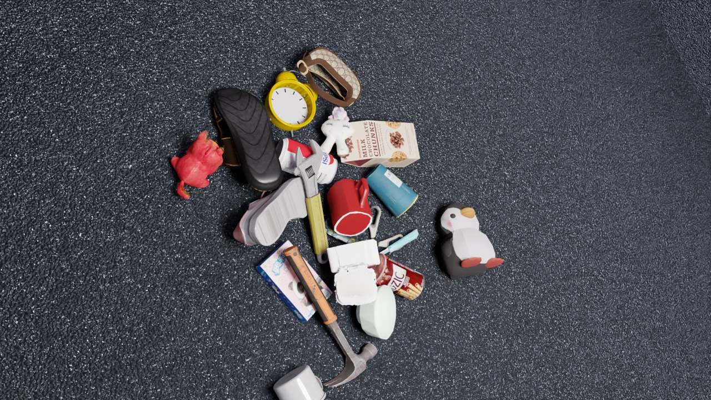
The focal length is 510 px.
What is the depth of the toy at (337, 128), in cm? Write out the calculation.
Opposite edges: (339, 106), (339, 156)
Actual size across the line of sight ≈ 11.6 cm
Apparent size = 156 - 106 = 50 px
Depth = focal length × actual size / apparent size = 510 × 11.6 / 50 = 118.3 cm
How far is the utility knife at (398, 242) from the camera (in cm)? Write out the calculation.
Opposite edges: (381, 253), (418, 230)
Actual size across the line of sight ≈ 10.5 cm
Apparent size = √((418 - 381)² + (253 - 230)²) = 44 px
Depth = focal length × actual size / apparent size = 510 × 10.5 / 44 = 121.7 cm
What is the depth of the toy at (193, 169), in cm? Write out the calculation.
Opposite edges: (176, 190), (223, 149)
Actual size across the line of sight ≈ 12.2 cm
Apparent size = √((223 - 176)² + (190 - 149)²) = 62 px
Depth = focal length × actual size / apparent size = 510 × 12.2 / 62 = 100.4 cm
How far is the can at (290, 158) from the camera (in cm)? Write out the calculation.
Opposite edges: (276, 150), (335, 173)
Actual size across the line of sight ≈ 14.3 cm
Apparent size = √((335 - 276)² + (173 - 150)²) = 63 px
Depth = focal length × actual size / apparent size = 510 × 14.3 / 63 = 115.8 cm
